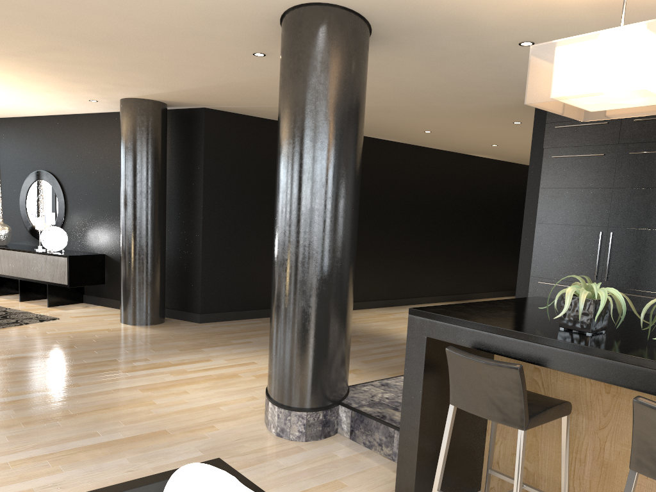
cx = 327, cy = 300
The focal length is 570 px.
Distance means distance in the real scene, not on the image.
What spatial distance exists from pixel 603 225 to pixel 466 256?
5731 mm

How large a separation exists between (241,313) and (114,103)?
3117 millimetres

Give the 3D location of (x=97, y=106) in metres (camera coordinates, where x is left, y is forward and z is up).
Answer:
(3.03, 7.42, 2.54)

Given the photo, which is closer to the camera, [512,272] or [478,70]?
[478,70]

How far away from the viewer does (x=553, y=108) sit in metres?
2.71

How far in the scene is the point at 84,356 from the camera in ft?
18.2

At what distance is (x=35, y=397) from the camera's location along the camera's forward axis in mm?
4322

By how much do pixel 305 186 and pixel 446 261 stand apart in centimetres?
731

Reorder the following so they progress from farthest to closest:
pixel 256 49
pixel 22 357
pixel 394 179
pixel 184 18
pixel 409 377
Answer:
pixel 394 179, pixel 22 357, pixel 256 49, pixel 184 18, pixel 409 377

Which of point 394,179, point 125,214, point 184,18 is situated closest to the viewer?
point 184,18

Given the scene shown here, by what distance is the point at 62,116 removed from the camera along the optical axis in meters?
8.27

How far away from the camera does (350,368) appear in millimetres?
5646

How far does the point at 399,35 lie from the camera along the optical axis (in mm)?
3870

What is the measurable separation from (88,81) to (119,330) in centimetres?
278

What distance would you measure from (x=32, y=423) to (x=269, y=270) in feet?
14.8

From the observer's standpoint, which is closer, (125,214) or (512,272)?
(125,214)

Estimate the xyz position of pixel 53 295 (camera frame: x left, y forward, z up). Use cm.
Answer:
(388, 799, 6)

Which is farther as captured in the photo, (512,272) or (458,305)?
(512,272)

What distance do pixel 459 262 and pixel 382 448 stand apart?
7600mm

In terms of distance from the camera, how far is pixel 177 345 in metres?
6.17

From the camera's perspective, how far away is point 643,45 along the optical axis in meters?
2.17

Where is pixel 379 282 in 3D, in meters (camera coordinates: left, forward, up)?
(-0.86, 9.43, 0.30)

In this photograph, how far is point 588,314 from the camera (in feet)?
7.64
